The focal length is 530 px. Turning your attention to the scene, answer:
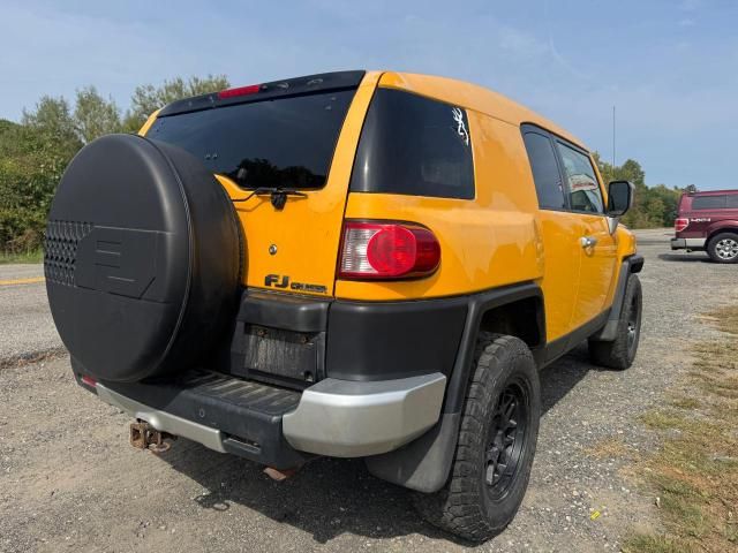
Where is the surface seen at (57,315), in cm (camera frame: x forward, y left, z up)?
(234, 138, -17)

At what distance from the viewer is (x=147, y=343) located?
1955 millimetres

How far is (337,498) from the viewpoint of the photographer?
2680 millimetres

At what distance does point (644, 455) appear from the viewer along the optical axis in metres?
3.18

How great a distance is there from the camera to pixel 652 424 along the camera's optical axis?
3.65 metres

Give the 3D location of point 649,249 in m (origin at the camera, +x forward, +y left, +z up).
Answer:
(20.36, -10.84, 1.05)

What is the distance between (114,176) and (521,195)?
1.91 metres

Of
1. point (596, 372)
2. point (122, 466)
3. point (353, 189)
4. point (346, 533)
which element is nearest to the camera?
point (353, 189)

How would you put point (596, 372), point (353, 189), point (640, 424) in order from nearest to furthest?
1. point (353, 189)
2. point (640, 424)
3. point (596, 372)

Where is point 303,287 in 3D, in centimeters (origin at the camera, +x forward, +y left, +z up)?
(202, 25, -4)

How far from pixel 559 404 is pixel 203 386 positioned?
292 centimetres

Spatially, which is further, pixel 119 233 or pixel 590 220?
pixel 590 220

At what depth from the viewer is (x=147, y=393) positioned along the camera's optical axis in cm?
216

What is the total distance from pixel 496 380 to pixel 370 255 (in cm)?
84

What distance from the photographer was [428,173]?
2.11m

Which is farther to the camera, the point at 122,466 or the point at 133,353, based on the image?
the point at 122,466

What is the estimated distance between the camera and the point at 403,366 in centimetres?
191

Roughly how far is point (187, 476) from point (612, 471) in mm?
2370

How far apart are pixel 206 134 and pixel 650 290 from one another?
9714 millimetres

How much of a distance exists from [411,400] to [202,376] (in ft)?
3.02

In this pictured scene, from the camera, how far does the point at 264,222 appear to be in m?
2.17

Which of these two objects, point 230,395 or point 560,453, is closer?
point 230,395

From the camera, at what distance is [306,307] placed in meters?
1.94
